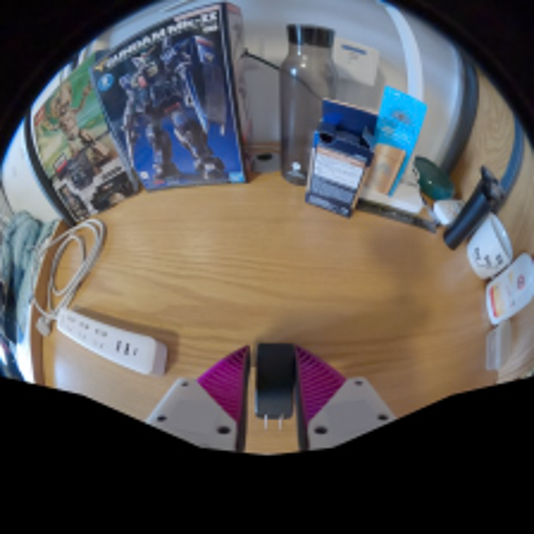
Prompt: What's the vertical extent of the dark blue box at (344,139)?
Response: 14.2 cm

